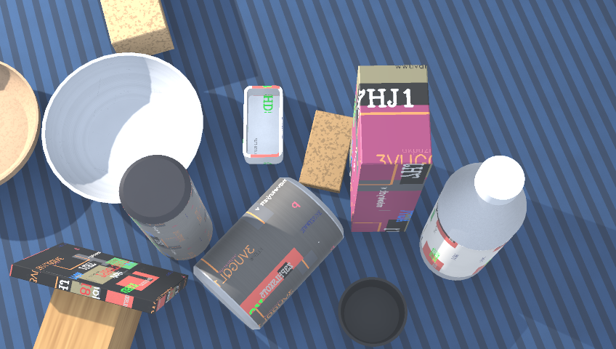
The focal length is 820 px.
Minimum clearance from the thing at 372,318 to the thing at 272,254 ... 3.1 cm
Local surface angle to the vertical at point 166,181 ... 90°
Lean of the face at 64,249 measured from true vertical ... 24°
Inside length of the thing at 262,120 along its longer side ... 6.3 cm
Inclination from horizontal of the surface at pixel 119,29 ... 0°
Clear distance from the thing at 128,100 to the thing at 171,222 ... 0.4 cm
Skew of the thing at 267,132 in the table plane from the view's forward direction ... 2°
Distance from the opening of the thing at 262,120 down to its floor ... 1.6 cm
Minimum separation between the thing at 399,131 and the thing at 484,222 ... 1.4 cm
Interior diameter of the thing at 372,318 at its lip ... 5.3 cm
